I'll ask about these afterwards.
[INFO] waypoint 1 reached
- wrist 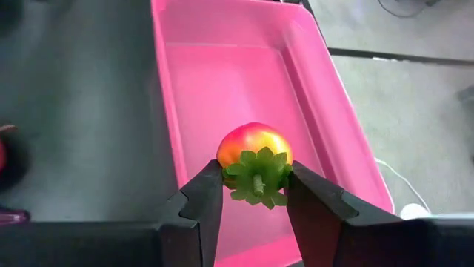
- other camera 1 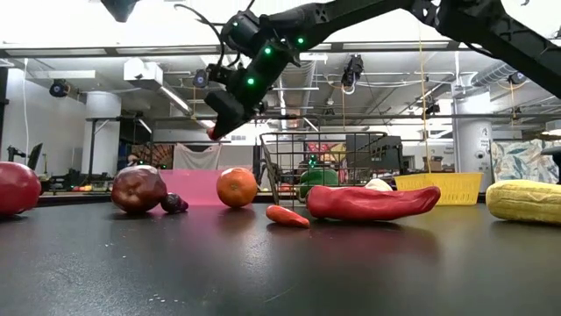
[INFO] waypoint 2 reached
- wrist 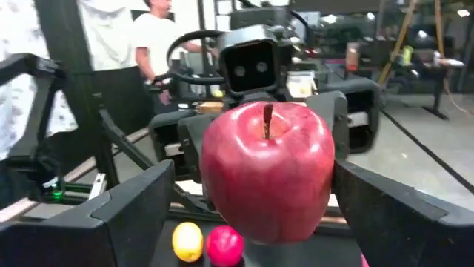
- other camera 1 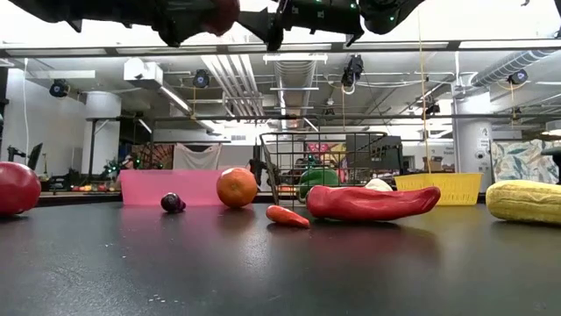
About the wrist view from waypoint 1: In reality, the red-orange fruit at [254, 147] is 3.1cm wide.
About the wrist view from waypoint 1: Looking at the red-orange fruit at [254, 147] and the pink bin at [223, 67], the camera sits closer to the red-orange fruit.
